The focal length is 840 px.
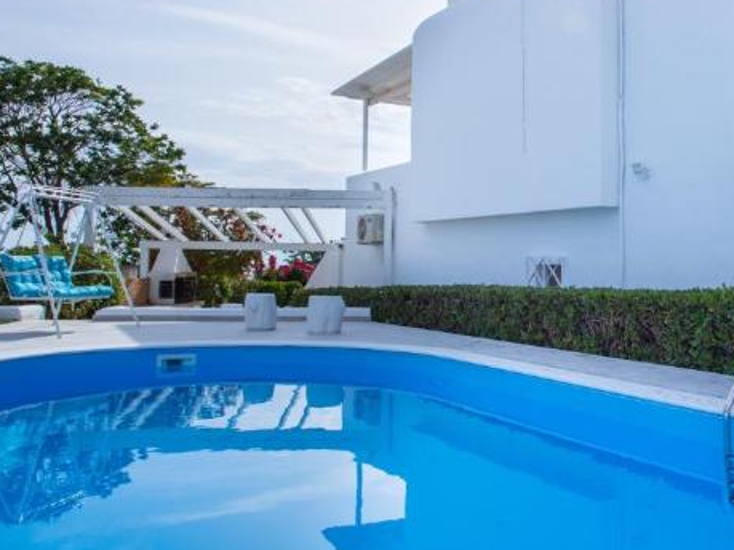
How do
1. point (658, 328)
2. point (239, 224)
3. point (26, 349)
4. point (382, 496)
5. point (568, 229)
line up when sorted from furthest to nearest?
point (239, 224), point (568, 229), point (26, 349), point (658, 328), point (382, 496)

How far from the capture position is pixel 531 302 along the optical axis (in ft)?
37.1

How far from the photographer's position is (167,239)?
19.6m

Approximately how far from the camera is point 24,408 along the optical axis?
32.7 feet

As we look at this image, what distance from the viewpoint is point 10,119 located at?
29.5 metres

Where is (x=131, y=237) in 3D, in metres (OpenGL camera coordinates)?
(-7.85, 1.37, -30.86)

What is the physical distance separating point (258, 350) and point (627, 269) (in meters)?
5.18

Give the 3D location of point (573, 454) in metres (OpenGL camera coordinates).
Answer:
(1.75, -1.52, -7.04)

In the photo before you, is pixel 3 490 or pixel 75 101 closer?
pixel 3 490

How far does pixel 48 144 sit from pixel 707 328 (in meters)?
26.1

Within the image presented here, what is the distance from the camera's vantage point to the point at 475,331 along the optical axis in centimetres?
1282

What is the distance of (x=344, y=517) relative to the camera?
5539mm

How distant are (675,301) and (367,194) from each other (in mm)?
10904

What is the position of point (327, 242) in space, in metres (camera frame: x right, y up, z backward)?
(-0.80, 0.74, -18.91)

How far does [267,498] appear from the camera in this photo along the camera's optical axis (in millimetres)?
6049

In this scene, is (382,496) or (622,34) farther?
(622,34)

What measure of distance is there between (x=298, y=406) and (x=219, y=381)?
2.20 meters

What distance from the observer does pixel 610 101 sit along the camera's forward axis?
11.6 m

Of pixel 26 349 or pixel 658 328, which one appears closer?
pixel 658 328

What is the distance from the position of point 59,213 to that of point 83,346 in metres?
20.0

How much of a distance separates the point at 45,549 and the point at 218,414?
422 centimetres

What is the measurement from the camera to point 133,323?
16.0 metres

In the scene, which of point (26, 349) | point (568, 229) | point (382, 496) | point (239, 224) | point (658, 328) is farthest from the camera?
point (239, 224)
